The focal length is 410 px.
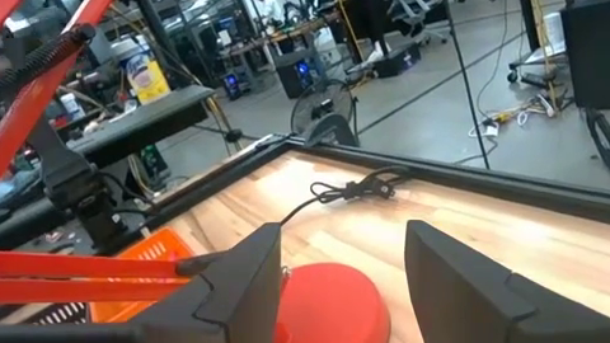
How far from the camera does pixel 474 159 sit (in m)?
2.25

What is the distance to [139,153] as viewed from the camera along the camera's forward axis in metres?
1.00

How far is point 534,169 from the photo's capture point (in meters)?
1.92

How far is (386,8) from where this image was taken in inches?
189.72

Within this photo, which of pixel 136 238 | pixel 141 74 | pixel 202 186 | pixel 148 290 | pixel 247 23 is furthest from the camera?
pixel 247 23

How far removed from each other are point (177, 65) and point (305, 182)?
97.3cm

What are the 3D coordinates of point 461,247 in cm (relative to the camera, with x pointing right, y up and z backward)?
(3.3, -1.6, -8.7)

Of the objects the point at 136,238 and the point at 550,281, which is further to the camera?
the point at 136,238

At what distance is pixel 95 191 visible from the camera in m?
0.67

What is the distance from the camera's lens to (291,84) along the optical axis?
552.2 centimetres

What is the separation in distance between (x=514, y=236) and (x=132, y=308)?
0.40m

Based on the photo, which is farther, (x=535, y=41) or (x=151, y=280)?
(x=535, y=41)

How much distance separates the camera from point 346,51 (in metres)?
5.44

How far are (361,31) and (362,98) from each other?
102.1 cm

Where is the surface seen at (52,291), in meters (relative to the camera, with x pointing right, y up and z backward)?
(-0.110, -0.053, -0.180)

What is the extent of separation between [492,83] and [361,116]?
44.34 inches

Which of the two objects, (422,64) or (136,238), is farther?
(422,64)

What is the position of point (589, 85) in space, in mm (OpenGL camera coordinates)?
(1492, 451, -2135)

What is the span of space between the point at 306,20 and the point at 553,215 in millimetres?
5084

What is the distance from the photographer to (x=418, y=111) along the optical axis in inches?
128.86

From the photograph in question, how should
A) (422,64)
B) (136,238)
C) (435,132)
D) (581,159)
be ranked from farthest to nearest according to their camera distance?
(422,64) → (435,132) → (581,159) → (136,238)

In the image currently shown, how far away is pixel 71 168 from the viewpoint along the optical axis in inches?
25.37

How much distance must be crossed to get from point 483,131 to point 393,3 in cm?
282.2
